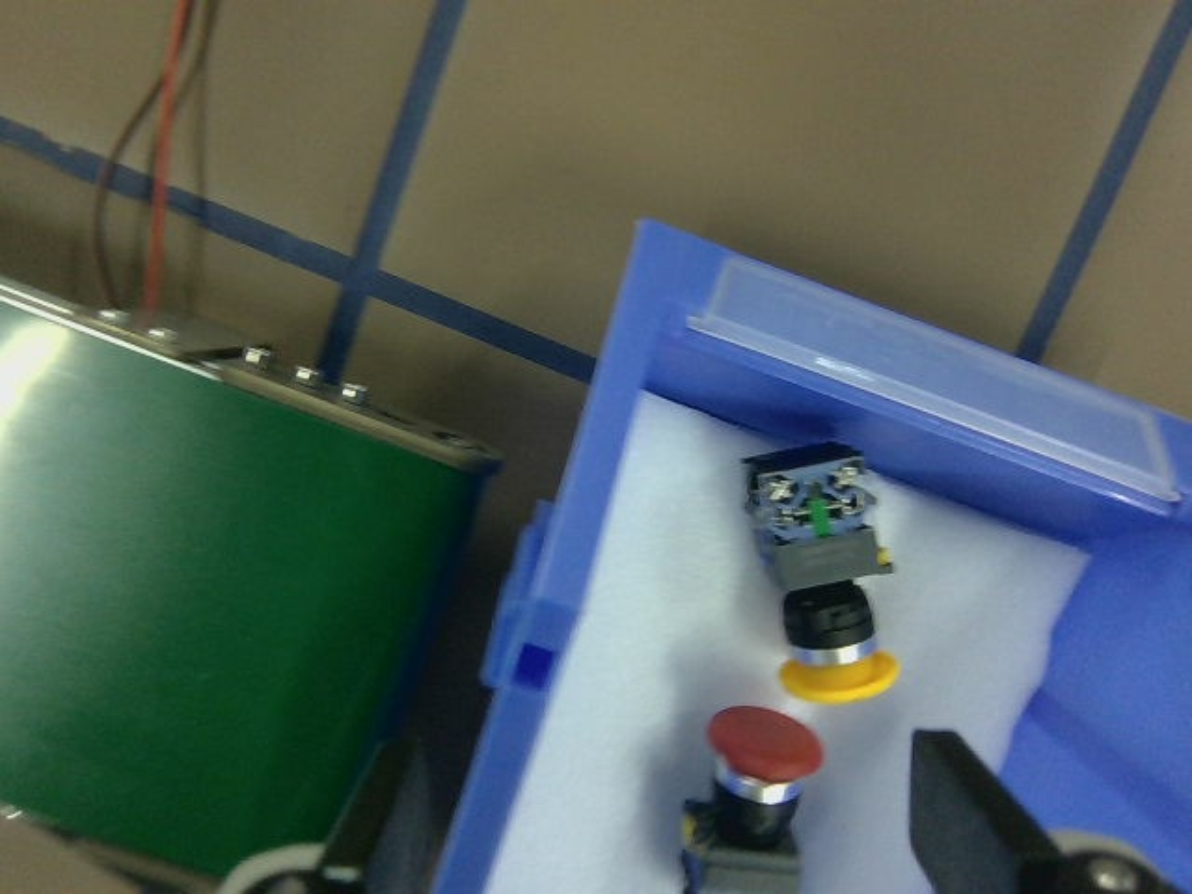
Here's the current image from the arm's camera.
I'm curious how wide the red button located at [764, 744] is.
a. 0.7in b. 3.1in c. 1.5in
c
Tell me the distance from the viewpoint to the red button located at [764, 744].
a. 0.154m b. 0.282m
b
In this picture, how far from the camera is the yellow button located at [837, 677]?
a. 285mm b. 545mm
a
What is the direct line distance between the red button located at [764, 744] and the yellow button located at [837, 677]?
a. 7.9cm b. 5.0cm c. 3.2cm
c
